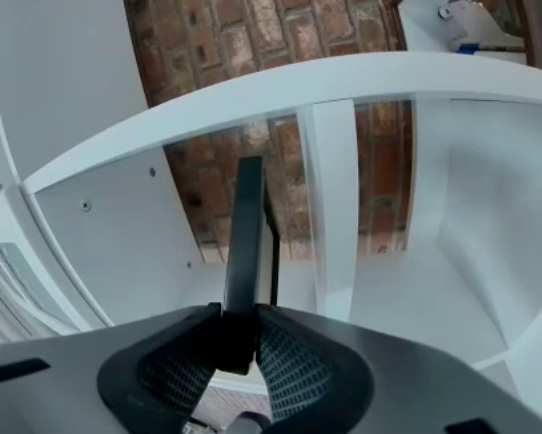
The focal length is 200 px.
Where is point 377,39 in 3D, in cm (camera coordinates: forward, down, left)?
(25.5, -29.0, -19.2)

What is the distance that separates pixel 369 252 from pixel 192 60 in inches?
21.44

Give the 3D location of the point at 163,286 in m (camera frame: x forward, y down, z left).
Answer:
(0.274, 0.111, 0.163)

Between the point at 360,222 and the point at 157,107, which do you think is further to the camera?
the point at 360,222

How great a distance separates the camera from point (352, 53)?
0.895 feet

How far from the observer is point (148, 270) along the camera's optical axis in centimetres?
24.6

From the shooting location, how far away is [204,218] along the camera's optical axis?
0.45 metres

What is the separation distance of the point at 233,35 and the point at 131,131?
0.34 metres

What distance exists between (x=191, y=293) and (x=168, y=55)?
1.504 feet

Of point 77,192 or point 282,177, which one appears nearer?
point 77,192

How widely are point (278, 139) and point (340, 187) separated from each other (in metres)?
0.31

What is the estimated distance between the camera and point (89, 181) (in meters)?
0.16

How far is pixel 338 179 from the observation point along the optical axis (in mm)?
77

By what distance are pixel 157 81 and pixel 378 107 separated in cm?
42.1

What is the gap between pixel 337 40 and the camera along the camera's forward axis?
0.26m

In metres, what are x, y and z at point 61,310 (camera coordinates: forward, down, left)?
(0.186, 0.147, 0.298)

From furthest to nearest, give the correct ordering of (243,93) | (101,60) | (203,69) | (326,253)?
1. (203,69)
2. (101,60)
3. (326,253)
4. (243,93)

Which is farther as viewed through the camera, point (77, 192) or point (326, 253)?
point (77, 192)

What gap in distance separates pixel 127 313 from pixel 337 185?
26.9cm

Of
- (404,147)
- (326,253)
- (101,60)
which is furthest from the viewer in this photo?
(404,147)

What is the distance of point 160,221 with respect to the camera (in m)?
0.28

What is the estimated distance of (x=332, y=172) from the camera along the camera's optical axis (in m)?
0.08

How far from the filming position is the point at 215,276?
371mm
